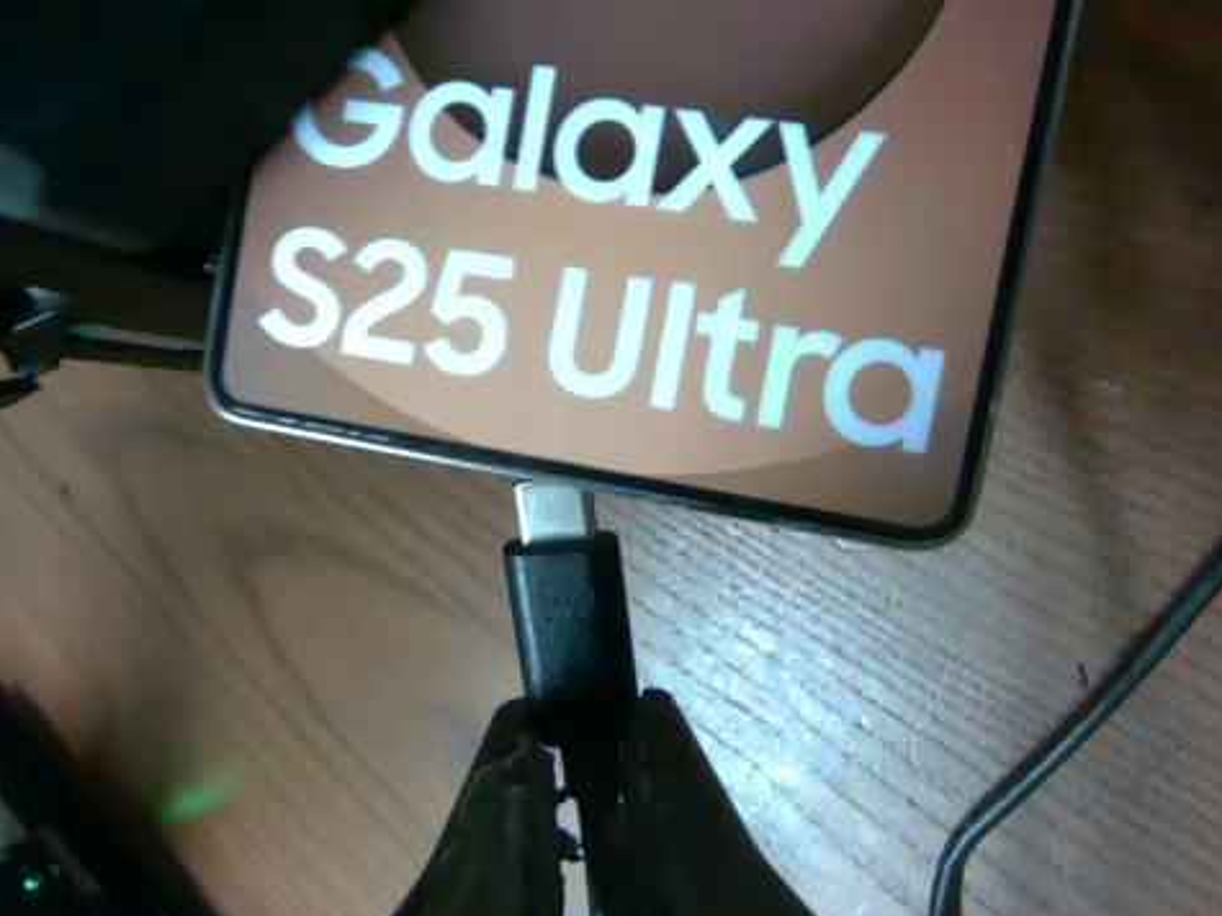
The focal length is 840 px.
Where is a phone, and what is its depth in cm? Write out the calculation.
Pixel: (629, 232)
Edges: (278, 147), (1015, 278)
Span in pixels = sqrt((1015 - 278)^2 + (278 - 147)^2) = 749 px
True span ≈ 6.9 cm
Distance from the camera = focal length * true span / span in pixels = 840 * 6.9 / 749 = 7.7 cm
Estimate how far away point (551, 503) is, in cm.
9.2
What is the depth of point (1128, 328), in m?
0.154
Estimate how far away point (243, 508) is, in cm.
30.0
